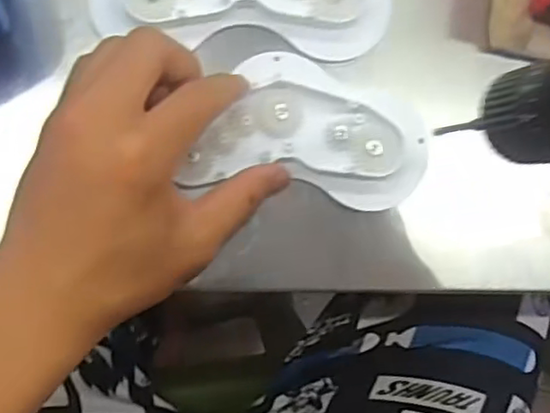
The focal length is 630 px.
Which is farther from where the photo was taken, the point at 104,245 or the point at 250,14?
the point at 250,14

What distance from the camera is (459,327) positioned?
0.491m

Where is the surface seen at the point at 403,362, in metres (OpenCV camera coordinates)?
(0.098, 0.120, 0.489)

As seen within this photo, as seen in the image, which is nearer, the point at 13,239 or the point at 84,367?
the point at 13,239

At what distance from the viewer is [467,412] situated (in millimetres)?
470

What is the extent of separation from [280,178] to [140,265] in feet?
0.277

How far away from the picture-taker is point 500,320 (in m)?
0.491

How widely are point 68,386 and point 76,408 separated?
0.053ft

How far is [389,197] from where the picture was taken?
32.9cm

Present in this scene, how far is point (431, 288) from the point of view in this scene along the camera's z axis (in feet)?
1.543

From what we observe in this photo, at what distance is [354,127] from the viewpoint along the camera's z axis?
32.0 centimetres

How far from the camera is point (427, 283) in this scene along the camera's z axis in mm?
471

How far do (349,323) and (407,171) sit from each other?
224 millimetres

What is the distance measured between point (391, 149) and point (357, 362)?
0.766 feet

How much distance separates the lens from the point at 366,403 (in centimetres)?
48.0

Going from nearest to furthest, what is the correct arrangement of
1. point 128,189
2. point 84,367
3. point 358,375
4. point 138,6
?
point 128,189, point 138,6, point 84,367, point 358,375

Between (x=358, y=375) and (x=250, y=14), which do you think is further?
(x=358, y=375)

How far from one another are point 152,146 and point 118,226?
3.4 cm

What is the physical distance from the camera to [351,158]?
321mm

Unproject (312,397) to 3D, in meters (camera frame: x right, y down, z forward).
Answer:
(0.029, 0.150, 0.497)

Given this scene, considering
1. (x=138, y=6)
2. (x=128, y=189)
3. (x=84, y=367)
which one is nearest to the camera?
(x=128, y=189)

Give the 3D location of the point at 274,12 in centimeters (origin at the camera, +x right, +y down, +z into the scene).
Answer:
(-0.1, -9.8, 31.9)

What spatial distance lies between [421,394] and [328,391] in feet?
0.232
